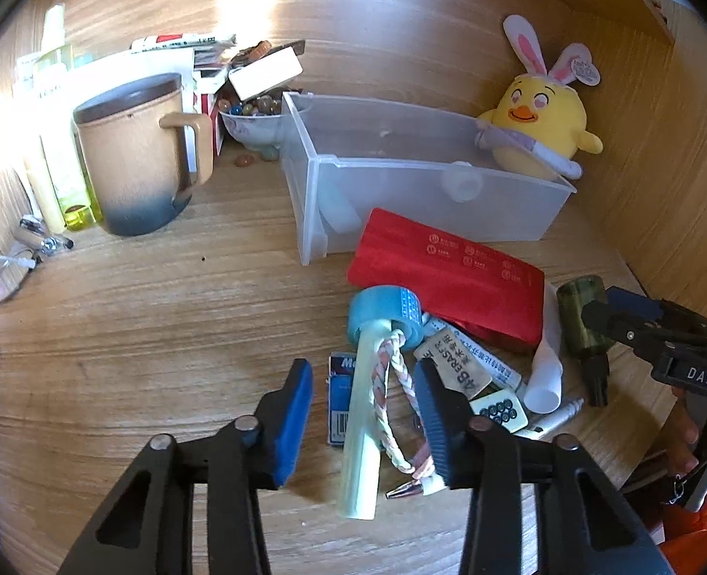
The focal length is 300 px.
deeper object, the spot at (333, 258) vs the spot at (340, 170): spot at (333, 258)
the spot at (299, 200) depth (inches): 7.3
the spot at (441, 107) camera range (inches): 15.4
